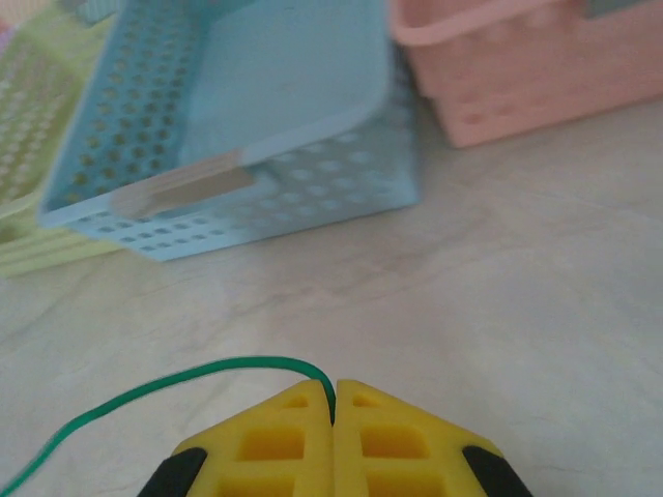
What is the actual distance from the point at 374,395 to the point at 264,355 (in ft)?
0.481

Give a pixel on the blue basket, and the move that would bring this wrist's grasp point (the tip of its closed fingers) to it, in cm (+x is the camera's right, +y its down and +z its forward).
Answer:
[259,197], offset (-3.5, -6.1, 11.1)

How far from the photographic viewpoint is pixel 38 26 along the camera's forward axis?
44.1 cm

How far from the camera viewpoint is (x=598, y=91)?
178mm

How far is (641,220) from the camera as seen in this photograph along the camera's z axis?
0.167 m

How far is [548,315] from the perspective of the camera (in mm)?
167

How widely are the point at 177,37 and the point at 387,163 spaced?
284 millimetres

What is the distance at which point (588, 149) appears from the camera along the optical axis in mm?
190

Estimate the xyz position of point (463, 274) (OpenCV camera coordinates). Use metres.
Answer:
(0.064, 0.012, 0.190)

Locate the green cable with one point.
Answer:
(205, 370)

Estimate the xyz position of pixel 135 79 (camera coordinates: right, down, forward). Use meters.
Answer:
(-0.146, -0.130, 0.308)

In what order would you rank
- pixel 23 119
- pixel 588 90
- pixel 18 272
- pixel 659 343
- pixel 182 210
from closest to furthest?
pixel 659 343 < pixel 588 90 < pixel 182 210 < pixel 18 272 < pixel 23 119

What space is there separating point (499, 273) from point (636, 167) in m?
0.075

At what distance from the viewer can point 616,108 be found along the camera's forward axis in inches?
7.56

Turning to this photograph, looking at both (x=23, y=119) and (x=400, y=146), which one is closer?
(x=400, y=146)

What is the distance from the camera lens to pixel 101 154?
0.877 ft

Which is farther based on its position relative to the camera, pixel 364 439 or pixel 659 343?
pixel 659 343

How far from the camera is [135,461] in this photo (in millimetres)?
227

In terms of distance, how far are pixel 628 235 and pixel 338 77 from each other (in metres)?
0.202
